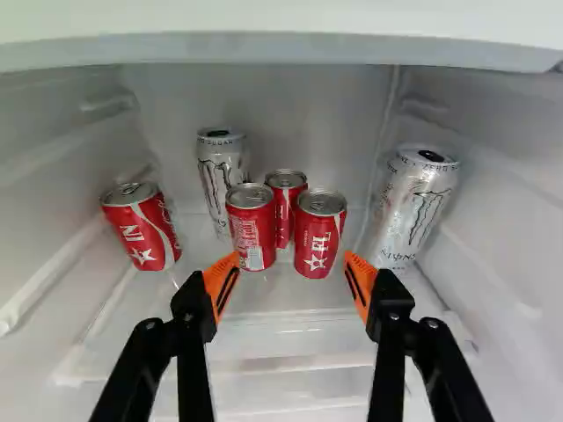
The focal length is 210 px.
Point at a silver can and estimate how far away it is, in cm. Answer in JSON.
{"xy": [415, 211], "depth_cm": 20.5}
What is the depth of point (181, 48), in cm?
7.0
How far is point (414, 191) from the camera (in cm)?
19.6
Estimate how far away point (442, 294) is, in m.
0.25
